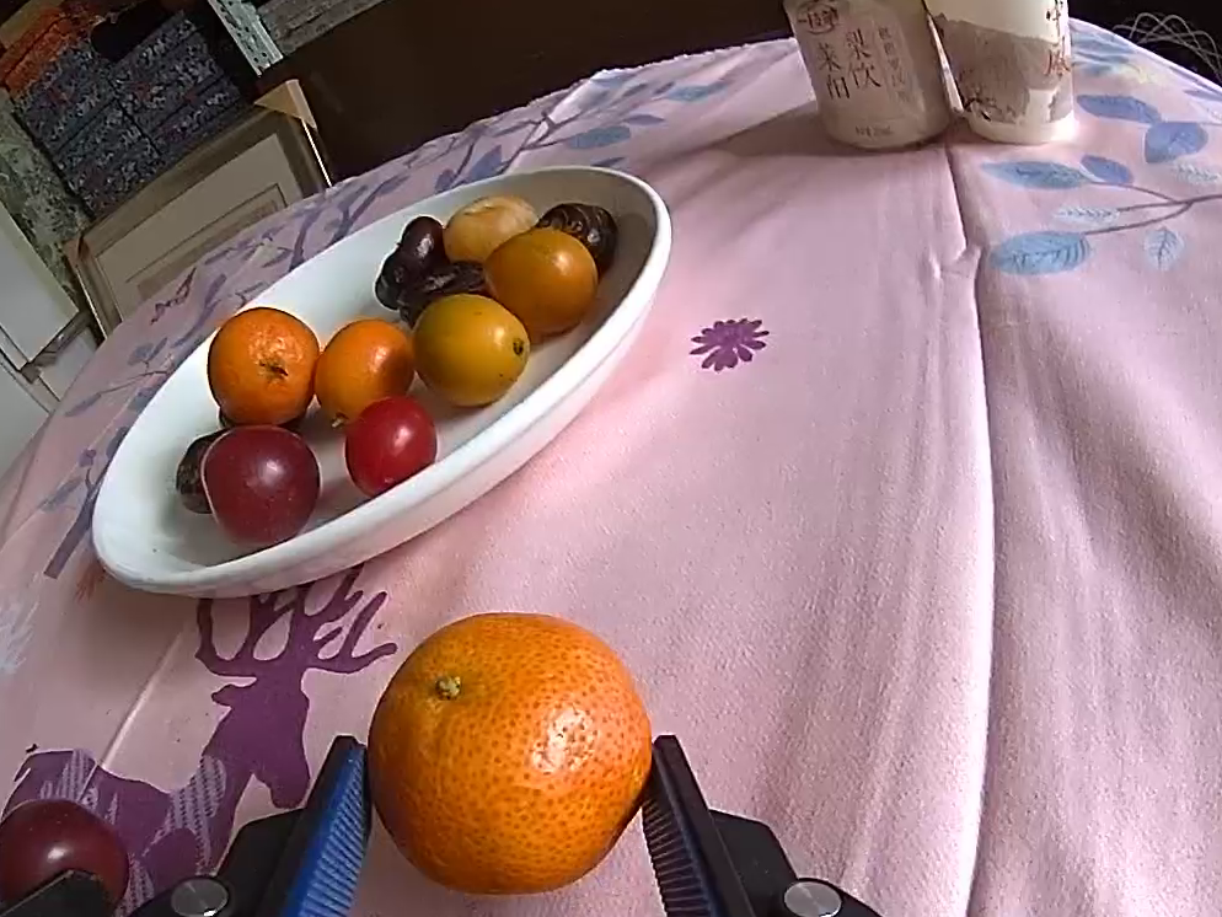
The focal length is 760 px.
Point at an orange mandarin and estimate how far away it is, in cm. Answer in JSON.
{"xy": [510, 750], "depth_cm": 10.3}
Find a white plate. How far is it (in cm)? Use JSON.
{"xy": [604, 368], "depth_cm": 20.3}
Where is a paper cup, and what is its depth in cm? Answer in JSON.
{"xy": [1003, 35], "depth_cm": 19.0}
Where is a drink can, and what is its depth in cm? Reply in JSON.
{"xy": [859, 54], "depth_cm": 23.8}
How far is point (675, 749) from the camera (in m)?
0.114
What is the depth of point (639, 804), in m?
0.115
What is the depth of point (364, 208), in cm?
50.5
